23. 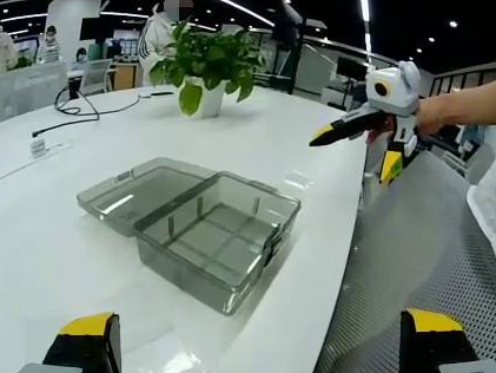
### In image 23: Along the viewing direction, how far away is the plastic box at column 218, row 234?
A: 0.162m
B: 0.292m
B: 0.292m

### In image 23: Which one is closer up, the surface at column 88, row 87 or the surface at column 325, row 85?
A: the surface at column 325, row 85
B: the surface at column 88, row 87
B: the surface at column 88, row 87

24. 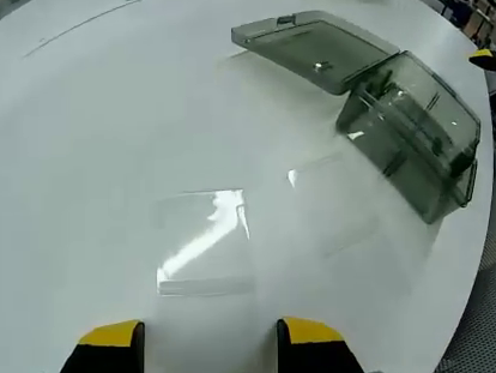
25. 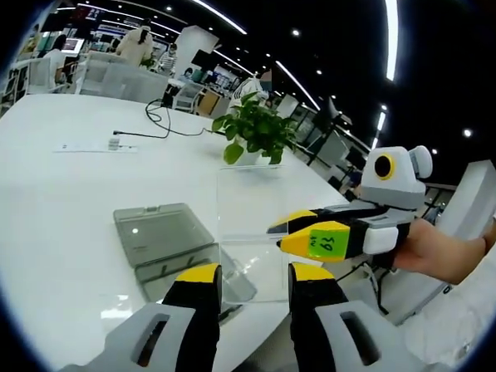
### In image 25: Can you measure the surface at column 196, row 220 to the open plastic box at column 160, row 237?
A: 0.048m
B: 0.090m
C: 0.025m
B: 0.090m

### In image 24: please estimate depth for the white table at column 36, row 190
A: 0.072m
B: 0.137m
B: 0.137m

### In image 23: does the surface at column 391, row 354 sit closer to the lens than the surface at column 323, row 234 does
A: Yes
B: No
A: Yes

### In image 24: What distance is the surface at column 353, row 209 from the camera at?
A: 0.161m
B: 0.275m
A: 0.161m

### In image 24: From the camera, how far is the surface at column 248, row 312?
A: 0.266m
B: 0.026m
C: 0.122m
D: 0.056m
C: 0.122m

